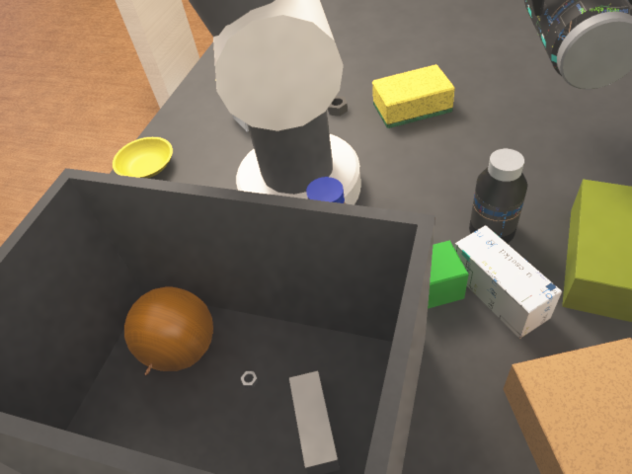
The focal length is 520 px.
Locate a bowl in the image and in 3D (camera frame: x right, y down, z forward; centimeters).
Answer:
[142,157], at (-23.0, -10.5, 69.3)

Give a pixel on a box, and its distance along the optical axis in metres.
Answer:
(507, 281), 0.456 metres

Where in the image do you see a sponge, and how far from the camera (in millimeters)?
[413, 96], 654 millimeters

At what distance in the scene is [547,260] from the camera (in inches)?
20.45

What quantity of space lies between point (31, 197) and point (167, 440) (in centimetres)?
184.9

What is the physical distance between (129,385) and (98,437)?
5.0cm

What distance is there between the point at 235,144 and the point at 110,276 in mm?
273

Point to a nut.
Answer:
(338, 106)

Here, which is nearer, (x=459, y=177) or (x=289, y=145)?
(x=289, y=145)

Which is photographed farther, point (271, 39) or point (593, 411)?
point (271, 39)

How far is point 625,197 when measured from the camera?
1.637 feet

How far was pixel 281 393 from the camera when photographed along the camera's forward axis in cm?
45.9

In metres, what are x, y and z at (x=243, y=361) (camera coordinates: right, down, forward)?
(-0.067, 0.116, 0.483)

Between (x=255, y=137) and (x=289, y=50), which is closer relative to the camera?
(x=289, y=50)

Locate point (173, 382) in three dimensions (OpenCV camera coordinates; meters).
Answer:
(-0.131, 0.133, 0.478)

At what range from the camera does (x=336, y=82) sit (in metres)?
0.453

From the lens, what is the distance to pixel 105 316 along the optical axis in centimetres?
49.0

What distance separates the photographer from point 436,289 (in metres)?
0.477

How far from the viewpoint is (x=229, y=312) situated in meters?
0.520

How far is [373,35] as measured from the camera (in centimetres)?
83.0

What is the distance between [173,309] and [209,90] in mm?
445
